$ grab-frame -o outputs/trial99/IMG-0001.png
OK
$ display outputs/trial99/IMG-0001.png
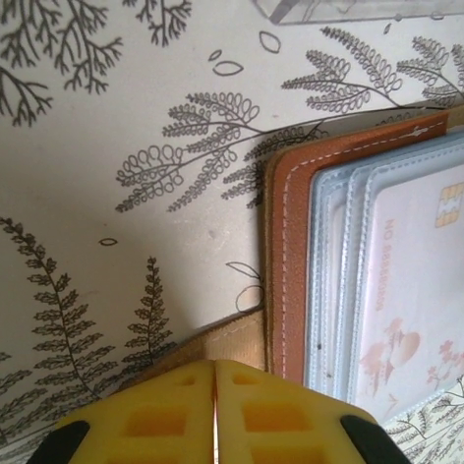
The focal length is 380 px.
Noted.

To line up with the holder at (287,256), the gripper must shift right.
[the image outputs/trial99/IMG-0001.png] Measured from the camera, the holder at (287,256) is 89 mm away.
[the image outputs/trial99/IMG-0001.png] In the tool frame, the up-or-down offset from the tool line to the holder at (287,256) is 29 mm up.
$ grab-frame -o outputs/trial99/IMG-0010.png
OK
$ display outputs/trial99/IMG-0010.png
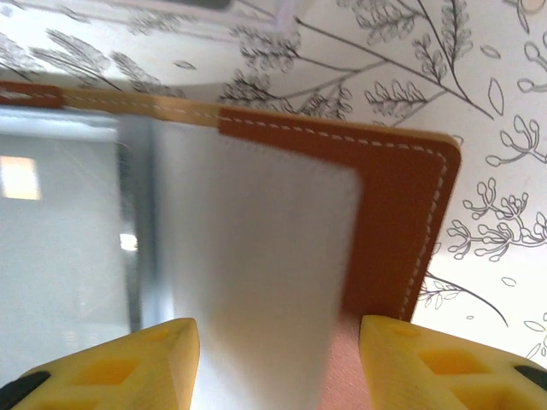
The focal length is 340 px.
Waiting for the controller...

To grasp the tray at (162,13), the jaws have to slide left.
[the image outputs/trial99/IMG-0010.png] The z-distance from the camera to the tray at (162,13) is 84 mm.
